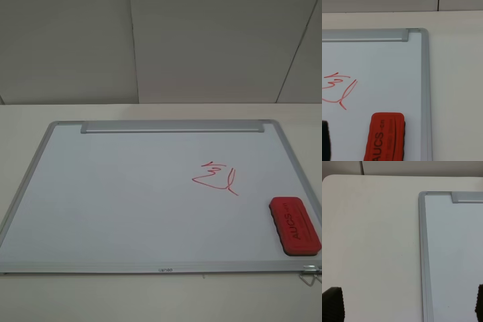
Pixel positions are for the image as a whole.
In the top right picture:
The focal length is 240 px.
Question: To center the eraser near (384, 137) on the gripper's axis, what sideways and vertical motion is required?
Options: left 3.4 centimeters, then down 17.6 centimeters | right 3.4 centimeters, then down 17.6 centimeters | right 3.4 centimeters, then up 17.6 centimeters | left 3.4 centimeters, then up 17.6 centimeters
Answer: left 3.4 centimeters, then down 17.6 centimeters

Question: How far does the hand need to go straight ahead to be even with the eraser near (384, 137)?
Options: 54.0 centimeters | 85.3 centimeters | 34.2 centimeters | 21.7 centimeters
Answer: 21.7 centimeters

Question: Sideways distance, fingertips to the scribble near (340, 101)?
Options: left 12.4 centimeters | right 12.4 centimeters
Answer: left 12.4 centimeters

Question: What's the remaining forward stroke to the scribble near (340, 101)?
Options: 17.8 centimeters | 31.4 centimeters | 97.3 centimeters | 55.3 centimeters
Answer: 31.4 centimeters

